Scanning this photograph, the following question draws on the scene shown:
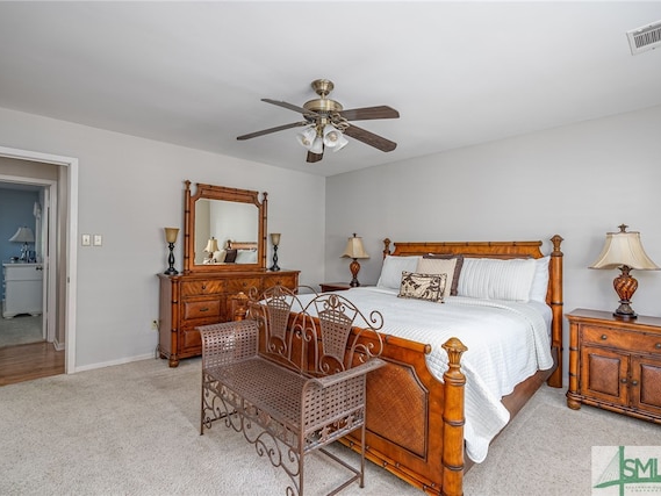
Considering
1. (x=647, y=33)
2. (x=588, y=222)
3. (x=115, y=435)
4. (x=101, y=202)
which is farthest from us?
(x=101, y=202)

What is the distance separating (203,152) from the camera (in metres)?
4.32

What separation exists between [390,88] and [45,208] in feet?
16.6

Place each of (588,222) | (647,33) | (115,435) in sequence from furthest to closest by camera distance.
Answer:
1. (588,222)
2. (115,435)
3. (647,33)

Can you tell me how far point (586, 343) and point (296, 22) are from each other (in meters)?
3.00

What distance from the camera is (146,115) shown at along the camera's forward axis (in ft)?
10.5

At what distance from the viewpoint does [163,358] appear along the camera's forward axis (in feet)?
12.9

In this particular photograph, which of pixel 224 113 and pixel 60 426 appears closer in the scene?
pixel 60 426

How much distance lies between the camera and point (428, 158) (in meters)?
4.28

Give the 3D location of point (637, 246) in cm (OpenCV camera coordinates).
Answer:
(233, -1, 257)

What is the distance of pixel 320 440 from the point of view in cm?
167

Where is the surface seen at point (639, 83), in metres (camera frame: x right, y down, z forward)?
(2.19, -1.17, 2.40)

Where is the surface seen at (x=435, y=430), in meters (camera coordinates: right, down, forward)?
(0.51, 0.88, 1.66)

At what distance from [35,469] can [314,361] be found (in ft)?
5.38

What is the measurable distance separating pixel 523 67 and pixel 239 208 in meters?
3.49

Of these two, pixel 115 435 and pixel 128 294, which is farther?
pixel 128 294

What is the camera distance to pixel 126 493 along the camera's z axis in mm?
1774

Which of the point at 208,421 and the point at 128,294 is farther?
the point at 128,294

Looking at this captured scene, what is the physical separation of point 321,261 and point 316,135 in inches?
135

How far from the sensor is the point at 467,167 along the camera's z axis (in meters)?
3.91

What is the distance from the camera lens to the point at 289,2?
169 centimetres

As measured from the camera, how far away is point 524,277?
305 centimetres

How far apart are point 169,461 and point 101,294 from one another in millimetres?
2294
